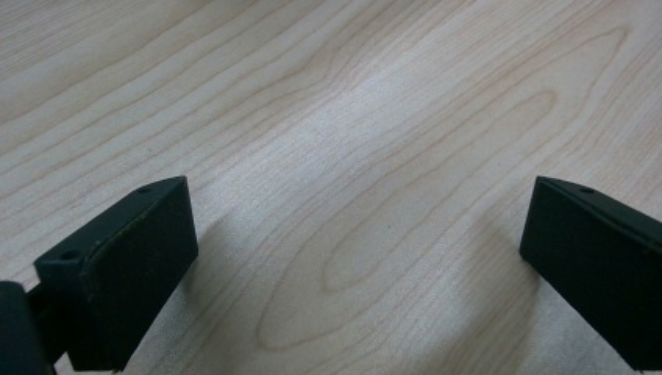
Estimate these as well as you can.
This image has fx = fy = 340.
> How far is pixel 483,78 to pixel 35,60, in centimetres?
around 19.3 cm
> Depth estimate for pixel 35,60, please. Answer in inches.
around 5.7 in
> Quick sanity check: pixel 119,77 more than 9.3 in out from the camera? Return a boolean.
false
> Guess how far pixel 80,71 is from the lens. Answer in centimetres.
around 14.3 cm
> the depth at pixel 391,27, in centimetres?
around 15.7 cm
